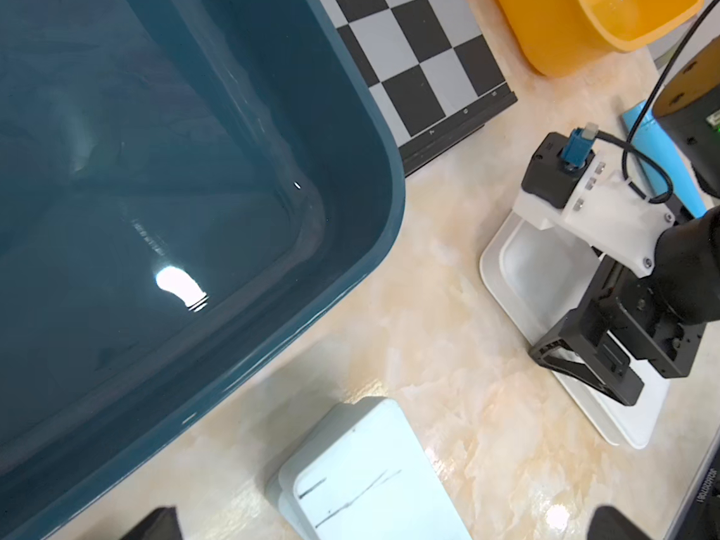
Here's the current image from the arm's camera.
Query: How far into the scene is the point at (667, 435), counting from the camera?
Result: 384 mm
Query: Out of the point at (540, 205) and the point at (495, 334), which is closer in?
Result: The point at (540, 205)
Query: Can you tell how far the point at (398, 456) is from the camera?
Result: 206 mm
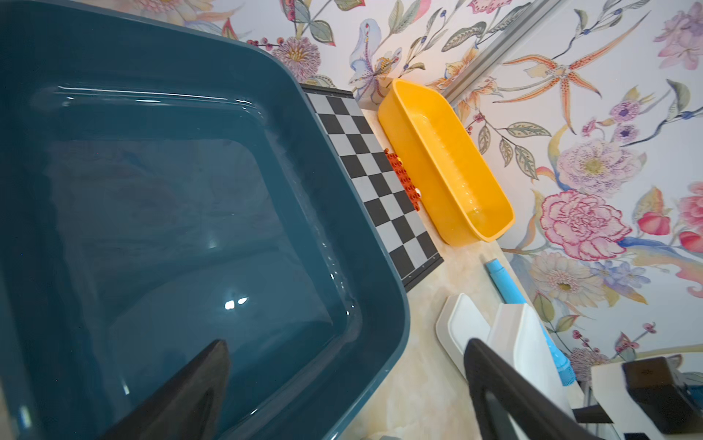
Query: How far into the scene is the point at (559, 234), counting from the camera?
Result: 576 mm
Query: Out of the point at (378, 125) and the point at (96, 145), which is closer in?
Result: The point at (96, 145)
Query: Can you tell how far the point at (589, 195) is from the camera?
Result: 531 mm
